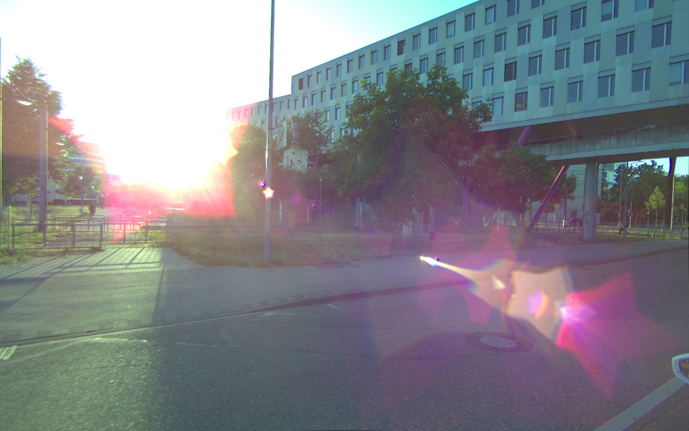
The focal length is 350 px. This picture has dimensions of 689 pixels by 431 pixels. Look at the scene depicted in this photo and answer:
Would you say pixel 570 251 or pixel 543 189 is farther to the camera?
pixel 543 189

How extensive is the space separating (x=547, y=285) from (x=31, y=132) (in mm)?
29436

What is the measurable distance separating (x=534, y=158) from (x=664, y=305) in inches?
598

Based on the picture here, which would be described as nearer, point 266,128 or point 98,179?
point 266,128

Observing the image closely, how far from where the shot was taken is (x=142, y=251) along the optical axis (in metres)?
10.2

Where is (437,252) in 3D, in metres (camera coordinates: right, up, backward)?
(3.21, -1.17, -12.52)

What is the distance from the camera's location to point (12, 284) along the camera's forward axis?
5926 millimetres

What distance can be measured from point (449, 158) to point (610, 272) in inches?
293

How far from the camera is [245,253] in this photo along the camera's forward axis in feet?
36.0

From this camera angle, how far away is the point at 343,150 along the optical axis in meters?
31.0

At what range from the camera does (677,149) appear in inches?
889

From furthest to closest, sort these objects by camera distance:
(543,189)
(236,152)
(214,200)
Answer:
(543,189)
(236,152)
(214,200)

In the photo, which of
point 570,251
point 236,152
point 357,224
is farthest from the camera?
point 236,152

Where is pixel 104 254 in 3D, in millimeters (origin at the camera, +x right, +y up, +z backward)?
(-6497, -936, -9456)

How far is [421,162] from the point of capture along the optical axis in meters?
14.2

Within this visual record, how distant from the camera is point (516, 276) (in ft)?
29.7

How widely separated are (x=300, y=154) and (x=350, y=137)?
32.1 metres

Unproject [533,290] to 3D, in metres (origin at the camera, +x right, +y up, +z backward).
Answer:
(3.92, -1.46, -7.44)

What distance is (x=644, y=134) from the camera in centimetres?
2254

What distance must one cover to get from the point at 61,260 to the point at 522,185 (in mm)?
19607

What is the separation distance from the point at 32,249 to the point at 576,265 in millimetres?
16574

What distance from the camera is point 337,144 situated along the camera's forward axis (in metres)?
30.6

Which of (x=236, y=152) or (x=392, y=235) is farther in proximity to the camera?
(x=236, y=152)
